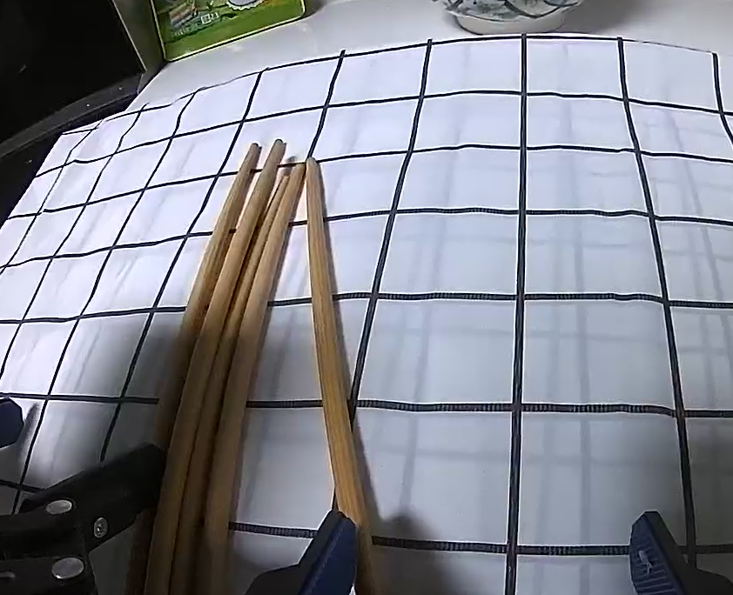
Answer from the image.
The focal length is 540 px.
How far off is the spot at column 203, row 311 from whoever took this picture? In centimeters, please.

~19.1 cm.

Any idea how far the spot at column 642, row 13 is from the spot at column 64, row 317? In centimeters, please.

~37.1 cm.

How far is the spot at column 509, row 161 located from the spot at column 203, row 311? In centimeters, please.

~12.9 cm.

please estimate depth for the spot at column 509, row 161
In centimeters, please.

~20.2 cm.

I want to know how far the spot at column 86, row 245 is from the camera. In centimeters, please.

~25.0 cm.

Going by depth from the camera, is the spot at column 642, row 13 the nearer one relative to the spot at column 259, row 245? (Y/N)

N.

